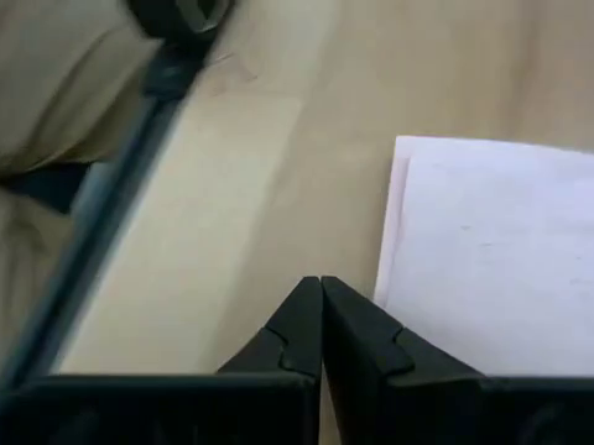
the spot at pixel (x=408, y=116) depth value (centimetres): 12.7
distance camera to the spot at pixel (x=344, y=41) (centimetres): 14.1
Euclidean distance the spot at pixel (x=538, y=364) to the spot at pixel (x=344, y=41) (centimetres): 11.4
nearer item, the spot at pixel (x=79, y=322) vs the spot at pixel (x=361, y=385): spot at pixel (x=361, y=385)
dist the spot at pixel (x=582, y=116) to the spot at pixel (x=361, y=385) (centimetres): 10.7
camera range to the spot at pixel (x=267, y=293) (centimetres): 11.3
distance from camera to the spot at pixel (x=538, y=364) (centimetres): 9.9
